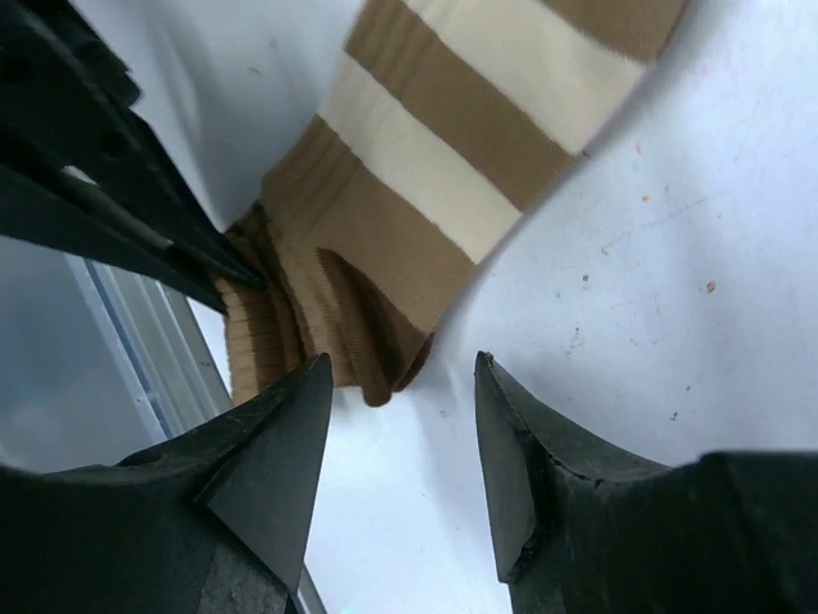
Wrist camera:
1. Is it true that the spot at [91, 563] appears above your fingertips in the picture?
no
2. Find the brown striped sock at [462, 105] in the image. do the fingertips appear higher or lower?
lower
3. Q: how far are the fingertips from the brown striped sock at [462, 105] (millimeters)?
76 mm
